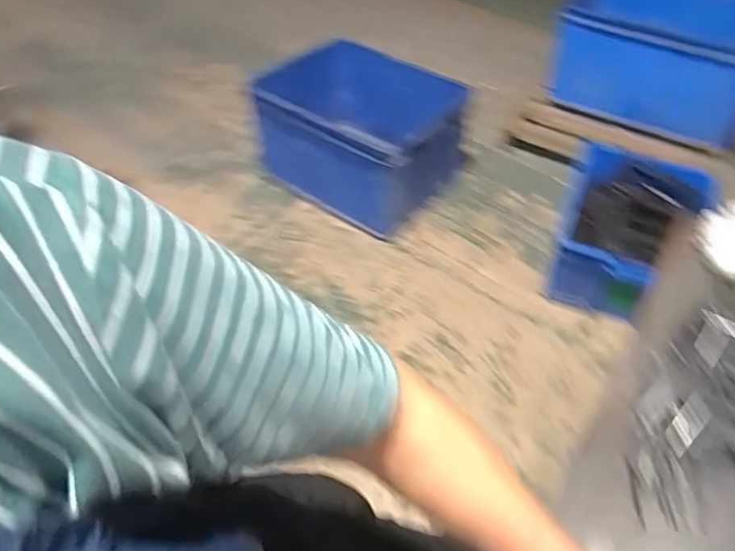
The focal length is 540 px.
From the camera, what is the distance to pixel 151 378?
20.8 cm

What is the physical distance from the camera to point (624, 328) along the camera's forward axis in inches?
55.27

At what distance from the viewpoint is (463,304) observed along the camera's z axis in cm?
155.0

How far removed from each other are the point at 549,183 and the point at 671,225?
20.28 inches

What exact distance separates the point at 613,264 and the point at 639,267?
6.1cm

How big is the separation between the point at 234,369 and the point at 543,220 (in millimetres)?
1668

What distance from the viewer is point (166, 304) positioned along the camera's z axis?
21.7 centimetres

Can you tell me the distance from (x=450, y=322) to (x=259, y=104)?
871 millimetres

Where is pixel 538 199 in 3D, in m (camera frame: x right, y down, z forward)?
(0.601, -0.265, 1.821)

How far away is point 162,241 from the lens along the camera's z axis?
0.734ft

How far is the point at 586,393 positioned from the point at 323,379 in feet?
3.85

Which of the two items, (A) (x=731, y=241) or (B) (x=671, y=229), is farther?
(B) (x=671, y=229)

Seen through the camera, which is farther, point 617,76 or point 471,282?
point 617,76

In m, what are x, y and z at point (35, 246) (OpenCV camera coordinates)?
(-0.106, -0.010, 0.185)

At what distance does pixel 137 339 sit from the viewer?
0.20 m

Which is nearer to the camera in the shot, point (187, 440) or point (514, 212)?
point (187, 440)

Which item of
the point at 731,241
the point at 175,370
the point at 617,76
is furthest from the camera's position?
the point at 617,76

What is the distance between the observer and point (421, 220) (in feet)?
5.71

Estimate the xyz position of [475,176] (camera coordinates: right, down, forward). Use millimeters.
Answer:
(396, -361, 1911)

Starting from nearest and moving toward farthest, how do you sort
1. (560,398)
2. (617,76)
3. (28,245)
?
(28,245) < (560,398) < (617,76)

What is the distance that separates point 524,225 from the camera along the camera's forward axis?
5.624 ft

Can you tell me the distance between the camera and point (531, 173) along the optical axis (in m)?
1.94

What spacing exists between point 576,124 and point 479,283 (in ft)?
2.77
